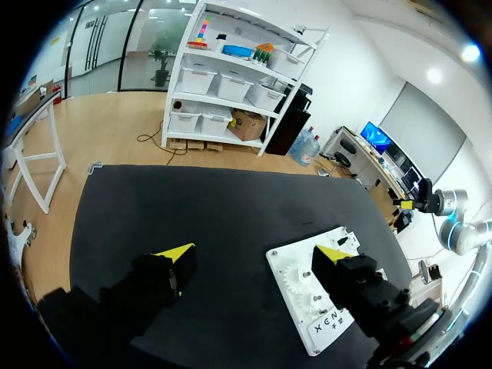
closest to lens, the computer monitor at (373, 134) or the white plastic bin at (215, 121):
white plastic bin
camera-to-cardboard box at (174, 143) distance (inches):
55.6
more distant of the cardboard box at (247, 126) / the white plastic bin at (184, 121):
cardboard box
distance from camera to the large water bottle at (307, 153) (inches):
79.5
